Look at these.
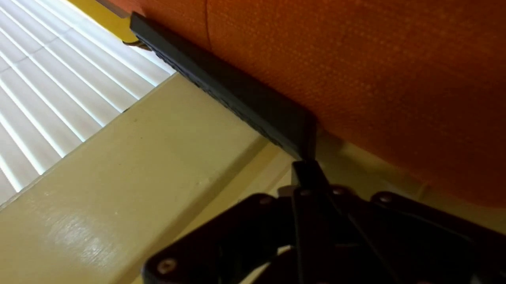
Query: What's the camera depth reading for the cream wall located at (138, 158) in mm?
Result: 228 millimetres
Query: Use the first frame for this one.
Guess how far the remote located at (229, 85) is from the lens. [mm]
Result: 193 millimetres
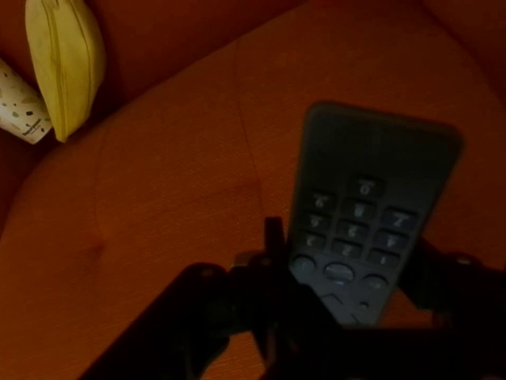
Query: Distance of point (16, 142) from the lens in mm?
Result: 604 millimetres
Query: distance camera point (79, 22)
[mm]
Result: 490 millimetres
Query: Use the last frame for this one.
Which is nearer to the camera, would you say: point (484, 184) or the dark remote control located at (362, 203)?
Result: The dark remote control located at (362, 203)
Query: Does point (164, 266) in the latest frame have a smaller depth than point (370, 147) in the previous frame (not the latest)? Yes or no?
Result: No
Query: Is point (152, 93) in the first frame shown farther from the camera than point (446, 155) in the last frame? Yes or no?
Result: Yes
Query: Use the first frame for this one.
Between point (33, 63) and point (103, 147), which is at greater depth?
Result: Point (33, 63)
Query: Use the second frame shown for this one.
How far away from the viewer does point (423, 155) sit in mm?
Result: 111 millimetres
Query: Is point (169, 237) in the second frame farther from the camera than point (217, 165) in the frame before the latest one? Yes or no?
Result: Yes
